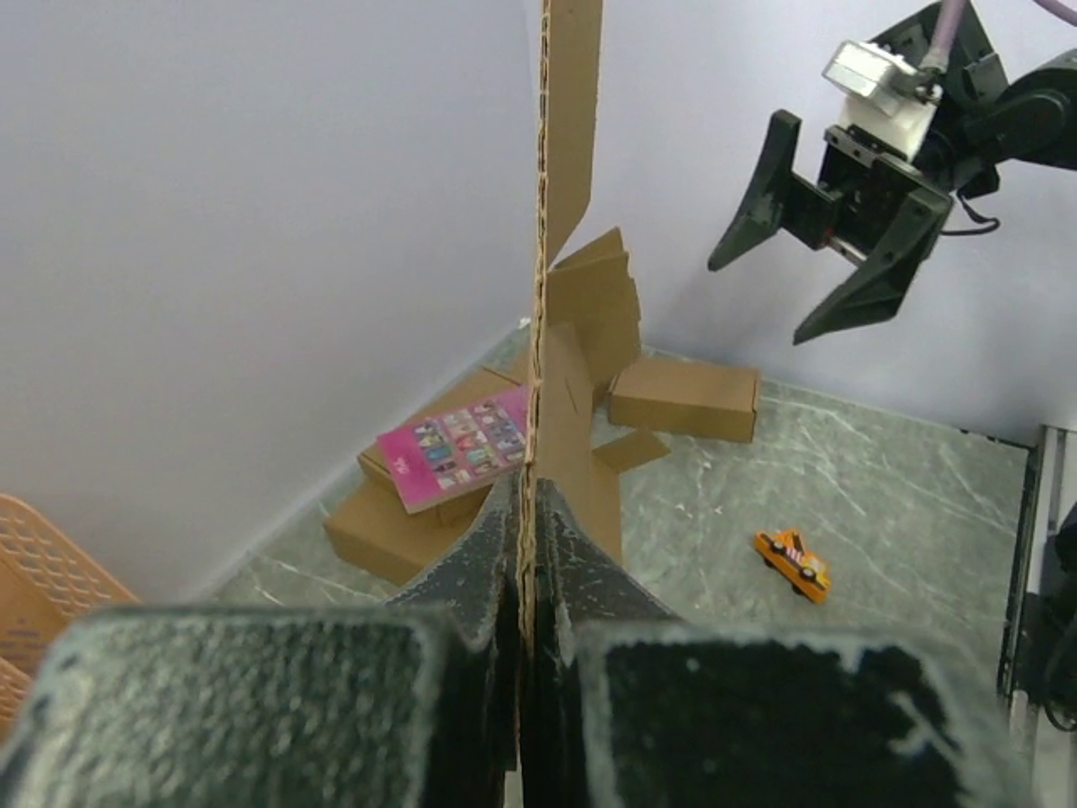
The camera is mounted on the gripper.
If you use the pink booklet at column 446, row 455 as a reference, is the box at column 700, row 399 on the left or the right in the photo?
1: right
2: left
1
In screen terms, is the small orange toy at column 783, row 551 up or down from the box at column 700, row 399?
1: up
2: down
2
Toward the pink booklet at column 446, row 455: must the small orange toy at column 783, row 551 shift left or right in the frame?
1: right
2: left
2
